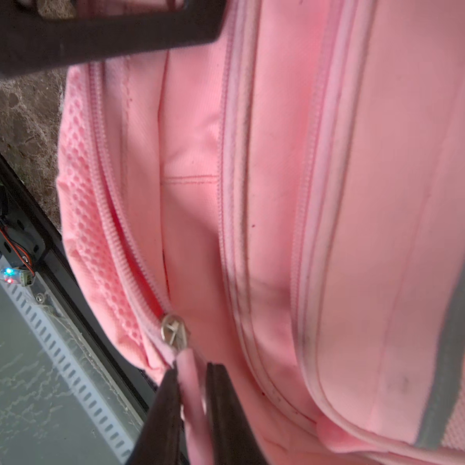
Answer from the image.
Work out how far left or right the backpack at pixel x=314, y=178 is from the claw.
Roughly 1.4 in to the right for the backpack.
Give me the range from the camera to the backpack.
3.2 in.
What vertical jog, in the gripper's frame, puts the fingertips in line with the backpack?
A correction of 2.6 in up.
